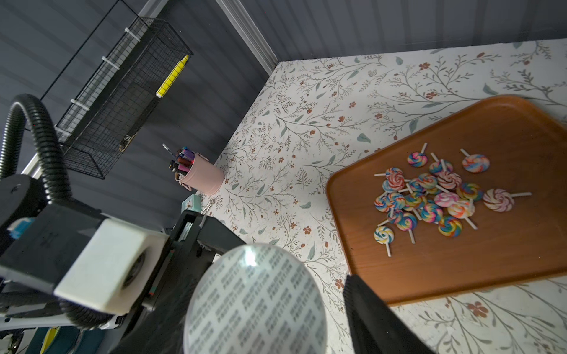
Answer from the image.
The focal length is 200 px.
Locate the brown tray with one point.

460,269

